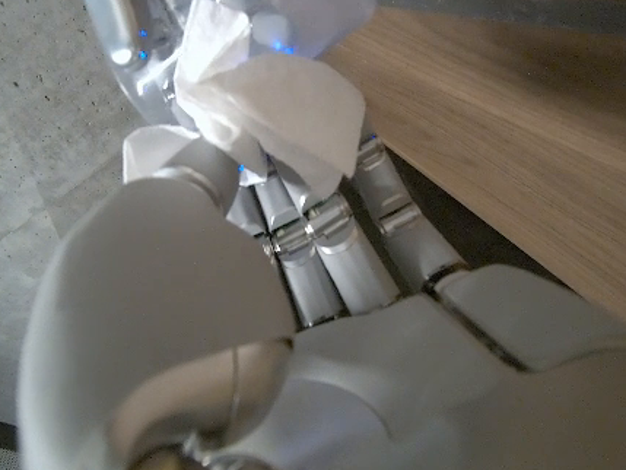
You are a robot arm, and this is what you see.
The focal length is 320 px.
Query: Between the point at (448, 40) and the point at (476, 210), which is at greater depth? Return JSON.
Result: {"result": "point at (476, 210)"}
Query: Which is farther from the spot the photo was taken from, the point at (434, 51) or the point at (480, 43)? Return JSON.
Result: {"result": "point at (434, 51)"}
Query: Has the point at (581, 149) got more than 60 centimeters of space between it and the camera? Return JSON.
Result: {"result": false}
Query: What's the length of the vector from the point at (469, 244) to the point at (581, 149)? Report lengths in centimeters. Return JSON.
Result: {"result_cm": 20.8}
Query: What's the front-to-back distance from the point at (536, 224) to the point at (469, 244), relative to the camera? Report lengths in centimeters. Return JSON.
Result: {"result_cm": 9.7}
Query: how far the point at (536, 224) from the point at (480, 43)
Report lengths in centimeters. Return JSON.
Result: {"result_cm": 18.5}
